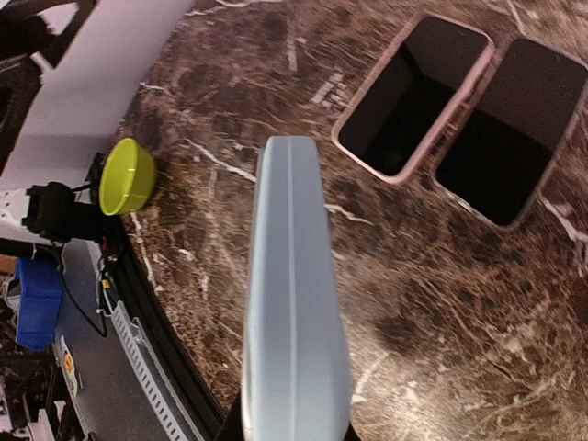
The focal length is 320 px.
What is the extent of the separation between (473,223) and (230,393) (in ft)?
0.887

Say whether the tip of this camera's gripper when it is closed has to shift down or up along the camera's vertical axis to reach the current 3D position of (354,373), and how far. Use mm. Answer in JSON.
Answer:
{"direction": "down", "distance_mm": 65}

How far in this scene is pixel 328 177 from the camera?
0.860ft

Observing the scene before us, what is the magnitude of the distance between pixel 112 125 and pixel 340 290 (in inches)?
23.92

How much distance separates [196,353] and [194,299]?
2.43 inches

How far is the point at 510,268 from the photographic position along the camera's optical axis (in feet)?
0.556

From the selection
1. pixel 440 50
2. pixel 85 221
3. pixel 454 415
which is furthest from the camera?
pixel 85 221

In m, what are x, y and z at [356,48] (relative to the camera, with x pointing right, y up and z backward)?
(0.067, 0.165, -0.266)

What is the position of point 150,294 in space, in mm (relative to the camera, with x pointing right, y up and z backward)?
(-181, -98, -388)

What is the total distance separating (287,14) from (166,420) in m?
0.533

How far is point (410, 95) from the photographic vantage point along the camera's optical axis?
8.60 inches

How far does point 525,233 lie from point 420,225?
3.04 inches

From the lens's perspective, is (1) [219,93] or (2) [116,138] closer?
(1) [219,93]

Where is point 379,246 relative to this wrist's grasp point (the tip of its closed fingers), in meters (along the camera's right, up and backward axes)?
(0.070, 0.033, -0.133)

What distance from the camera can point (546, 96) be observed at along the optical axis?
0.519 ft

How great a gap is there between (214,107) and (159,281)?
0.232m

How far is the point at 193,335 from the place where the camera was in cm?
32.8

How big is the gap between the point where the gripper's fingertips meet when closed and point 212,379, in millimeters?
251

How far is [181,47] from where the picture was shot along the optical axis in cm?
46.9

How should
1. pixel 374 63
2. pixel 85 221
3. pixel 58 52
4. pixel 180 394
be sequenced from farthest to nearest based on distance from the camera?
pixel 85 221 > pixel 180 394 > pixel 374 63 > pixel 58 52

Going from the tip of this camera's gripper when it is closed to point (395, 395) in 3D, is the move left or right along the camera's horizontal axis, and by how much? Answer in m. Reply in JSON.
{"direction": "right", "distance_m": 0.080}

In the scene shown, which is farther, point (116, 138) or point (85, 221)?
point (116, 138)

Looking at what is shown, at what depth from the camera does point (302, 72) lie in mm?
299

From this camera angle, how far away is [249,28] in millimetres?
367

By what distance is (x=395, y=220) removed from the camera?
8.78 inches

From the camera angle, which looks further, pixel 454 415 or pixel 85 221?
pixel 85 221

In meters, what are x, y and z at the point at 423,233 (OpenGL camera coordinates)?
(0.097, -0.009, -0.209)
